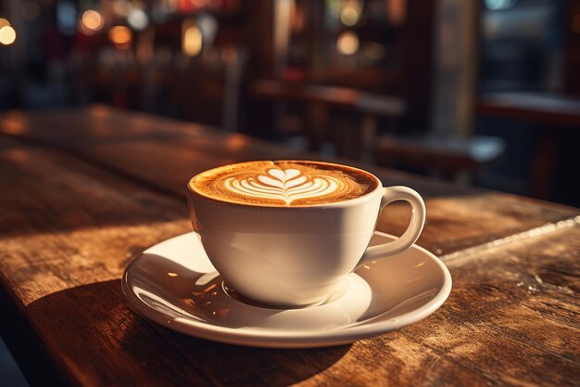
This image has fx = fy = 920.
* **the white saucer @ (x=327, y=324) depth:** 43.9 cm
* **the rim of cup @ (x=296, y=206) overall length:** 9.2 cm
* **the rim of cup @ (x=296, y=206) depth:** 42.9 cm
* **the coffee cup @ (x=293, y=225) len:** 11.0 cm
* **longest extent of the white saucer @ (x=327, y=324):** 15.7 cm
